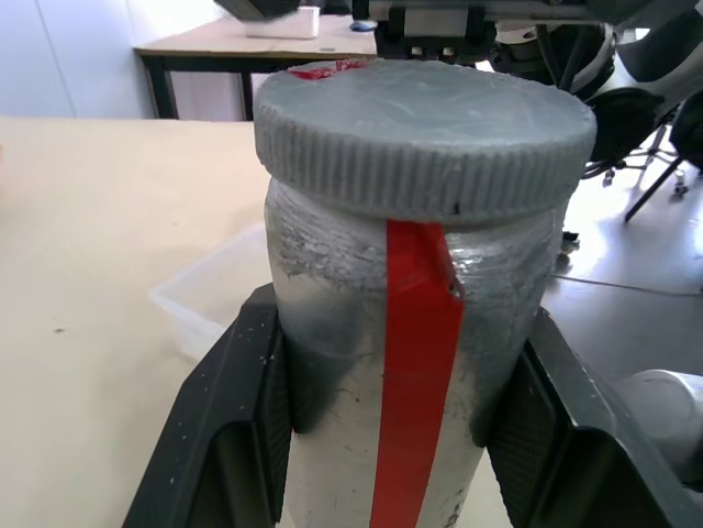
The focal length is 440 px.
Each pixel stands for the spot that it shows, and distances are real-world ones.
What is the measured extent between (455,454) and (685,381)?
0.356m

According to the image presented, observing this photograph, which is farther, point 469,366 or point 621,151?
point 621,151

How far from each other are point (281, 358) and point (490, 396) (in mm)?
35

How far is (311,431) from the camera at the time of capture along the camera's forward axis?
78mm

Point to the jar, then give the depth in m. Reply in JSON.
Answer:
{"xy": [413, 363], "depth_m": 0.062}

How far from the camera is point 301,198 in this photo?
0.060 m

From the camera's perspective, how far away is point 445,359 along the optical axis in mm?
61

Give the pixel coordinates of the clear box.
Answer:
[215,288]

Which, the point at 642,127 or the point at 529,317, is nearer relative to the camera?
the point at 529,317

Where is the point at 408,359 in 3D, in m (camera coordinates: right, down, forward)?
(0.008, 0.014, 0.061)

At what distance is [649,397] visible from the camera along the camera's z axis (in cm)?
35.6

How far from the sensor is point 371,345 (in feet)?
0.200

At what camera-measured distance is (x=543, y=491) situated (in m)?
0.063

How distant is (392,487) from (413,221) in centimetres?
5.1

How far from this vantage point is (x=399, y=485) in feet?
0.254

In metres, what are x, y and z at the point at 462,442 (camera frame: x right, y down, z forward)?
(0.019, 0.031, 0.075)

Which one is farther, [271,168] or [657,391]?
[657,391]

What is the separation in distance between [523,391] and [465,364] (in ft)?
0.042

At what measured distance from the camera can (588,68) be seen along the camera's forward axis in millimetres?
286
